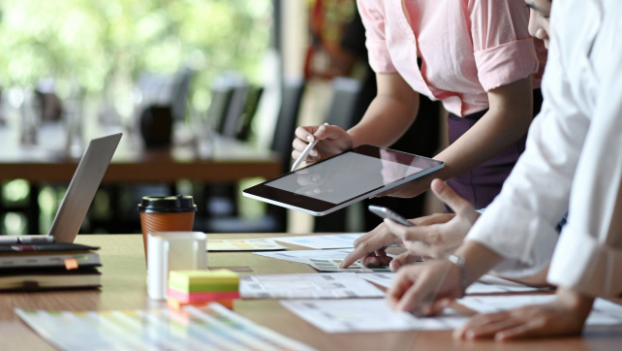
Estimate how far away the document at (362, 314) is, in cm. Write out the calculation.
Endpoints: (300, 317), (463, 315)
True size: about 21.7 cm
Size in the image = sqrt((463 - 300)^2 + (317 - 315)^2) = 163 px
Focal length: about 1360 px
Distance = focal length * true size / size in the image = 1360 * 21.7 / 163 = 181.1 cm
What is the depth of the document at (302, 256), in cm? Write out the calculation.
Endpoints: (254, 254), (350, 252)
True size: about 16.3 cm
Size in the image = sqrt((350 - 254)^2 + (254 - 252)^2) = 96 px
Distance = focal length * true size / size in the image = 1360 * 16.3 / 96 = 230.9 cm
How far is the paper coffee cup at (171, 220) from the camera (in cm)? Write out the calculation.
Endpoints: (146, 196), (146, 257)
True size: about 9.6 cm
Size in the image = 257 - 196 = 61 px
Distance = focal length * true size / size in the image = 1360 * 9.6 / 61 = 214.0 cm
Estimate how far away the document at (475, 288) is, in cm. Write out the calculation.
Endpoints: (374, 283), (546, 288)
True size: about 25.8 cm
Size in the image = sqrt((546 - 374)^2 + (288 - 283)^2) = 172 px
Distance = focal length * true size / size in the image = 1360 * 25.8 / 172 = 204.0 cm
